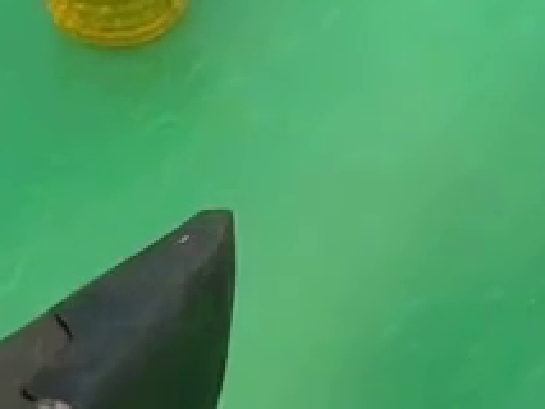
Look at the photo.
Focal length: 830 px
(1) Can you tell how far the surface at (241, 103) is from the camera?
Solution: 336 millimeters
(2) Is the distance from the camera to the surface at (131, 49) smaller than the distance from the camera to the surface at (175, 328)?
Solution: no
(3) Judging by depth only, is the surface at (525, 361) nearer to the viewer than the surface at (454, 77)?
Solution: yes
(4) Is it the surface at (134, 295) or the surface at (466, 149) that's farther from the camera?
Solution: the surface at (466, 149)
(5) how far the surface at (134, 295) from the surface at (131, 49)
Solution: 277 millimeters
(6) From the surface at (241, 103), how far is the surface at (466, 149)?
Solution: 93 millimeters
